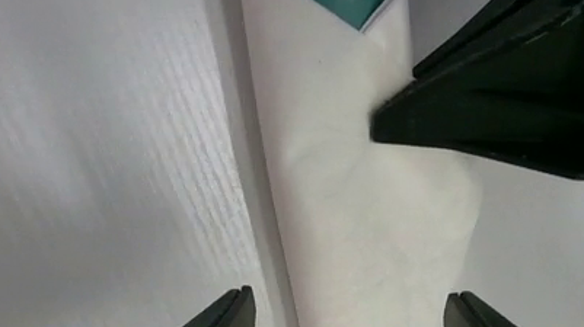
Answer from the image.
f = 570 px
how far is the thin white paper napkin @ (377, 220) away from the gripper tips
about 8 cm
